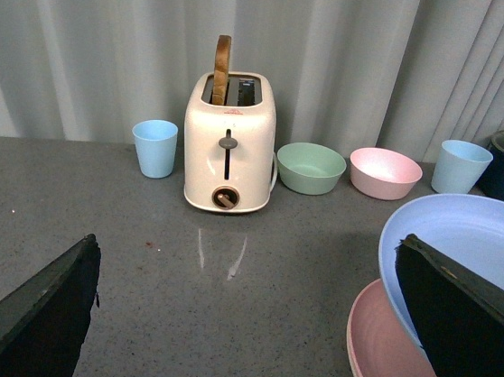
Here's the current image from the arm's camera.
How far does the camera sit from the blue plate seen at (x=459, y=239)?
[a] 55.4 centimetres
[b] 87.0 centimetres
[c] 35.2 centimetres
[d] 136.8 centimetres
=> c
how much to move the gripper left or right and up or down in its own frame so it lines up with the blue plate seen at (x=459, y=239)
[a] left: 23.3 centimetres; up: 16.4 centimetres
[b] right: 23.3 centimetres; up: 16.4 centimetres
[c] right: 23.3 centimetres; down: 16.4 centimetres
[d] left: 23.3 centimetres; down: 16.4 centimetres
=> c
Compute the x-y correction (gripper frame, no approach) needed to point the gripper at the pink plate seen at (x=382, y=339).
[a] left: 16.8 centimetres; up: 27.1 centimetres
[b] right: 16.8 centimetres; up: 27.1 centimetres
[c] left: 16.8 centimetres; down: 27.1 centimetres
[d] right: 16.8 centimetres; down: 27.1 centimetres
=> d
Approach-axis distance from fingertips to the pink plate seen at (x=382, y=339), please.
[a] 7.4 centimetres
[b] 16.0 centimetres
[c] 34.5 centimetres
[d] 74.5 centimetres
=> b
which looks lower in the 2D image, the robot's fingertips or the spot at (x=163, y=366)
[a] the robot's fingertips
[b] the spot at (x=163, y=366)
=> b
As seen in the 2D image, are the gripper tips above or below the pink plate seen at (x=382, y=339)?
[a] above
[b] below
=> a
